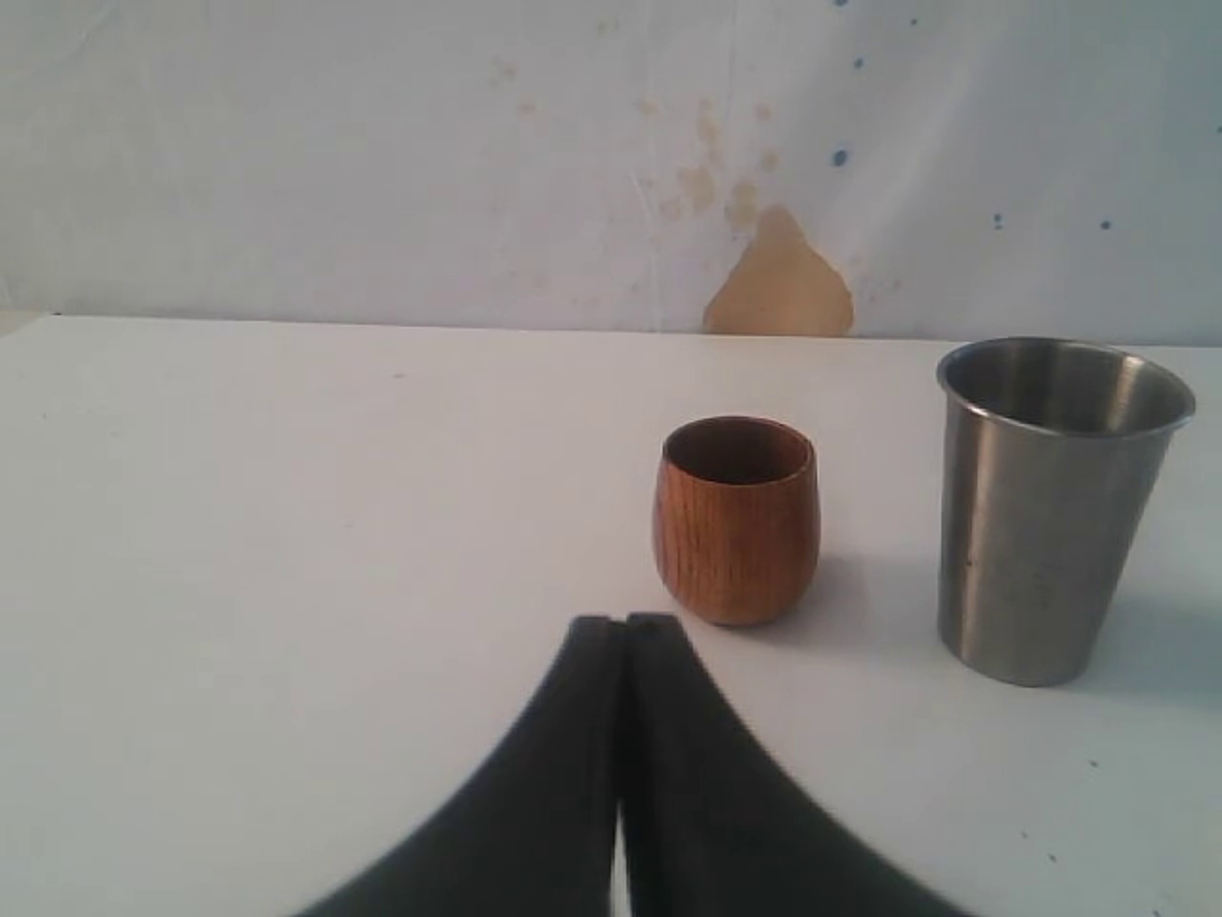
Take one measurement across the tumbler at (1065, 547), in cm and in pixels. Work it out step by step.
Actual size ≈ 14.0 cm
Opposite edges: (1065, 341), (1065, 682)
Apparent size = 682 - 341 = 341 px
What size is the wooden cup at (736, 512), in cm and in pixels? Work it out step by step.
Actual size ≈ 9.9 cm
Opposite edges: (736, 417), (736, 627)
Apparent size = 627 - 417 = 210 px
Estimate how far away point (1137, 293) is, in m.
0.649
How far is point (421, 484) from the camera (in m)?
0.533
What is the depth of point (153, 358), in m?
0.694
